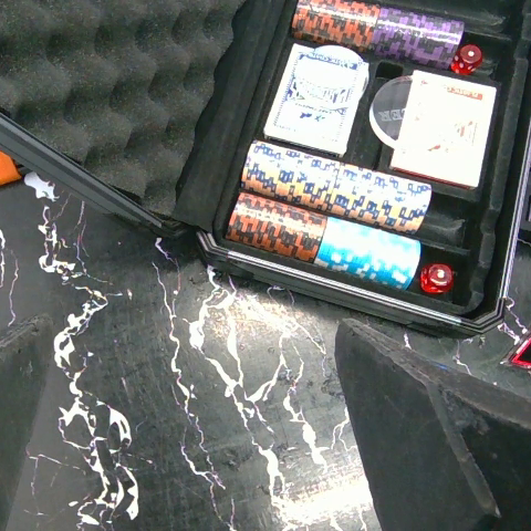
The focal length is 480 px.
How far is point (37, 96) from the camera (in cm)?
26.7
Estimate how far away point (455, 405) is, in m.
0.081
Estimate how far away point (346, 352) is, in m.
0.139
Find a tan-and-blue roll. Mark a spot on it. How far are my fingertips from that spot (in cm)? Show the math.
Where the fingertips would meet: pixel (191, 327), depth ≈ 14.9 cm
Tan-and-blue roll: pixel (382, 199), depth ≈ 34.5 cm
Forward = object depth - fingertip depth = 34.5 - 14.9 = 19.6 cm
Right of the fingertips ≈ 13.5 cm
Down from the fingertips ≈ -6.9 cm
Total distance = √(forward² + right² + down²) = √(19.6² + 13.5² + (-6.9)²) = 24.8 cm
